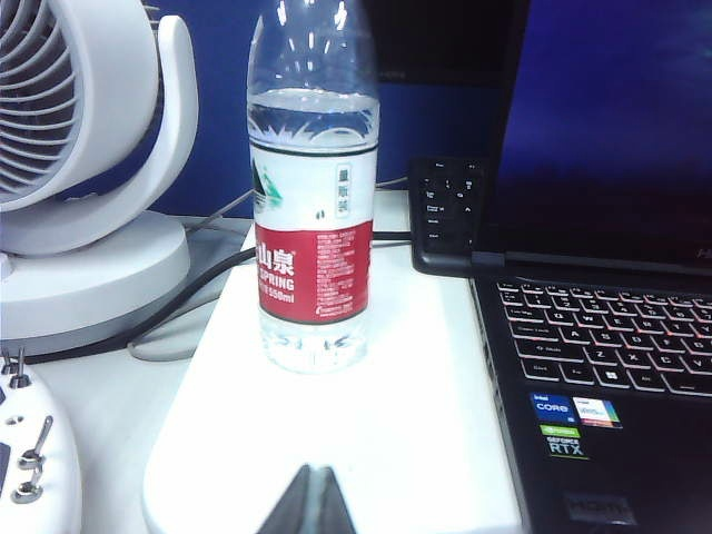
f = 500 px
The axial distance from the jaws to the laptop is 268 mm.
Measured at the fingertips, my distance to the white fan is 356 mm.
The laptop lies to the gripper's right.
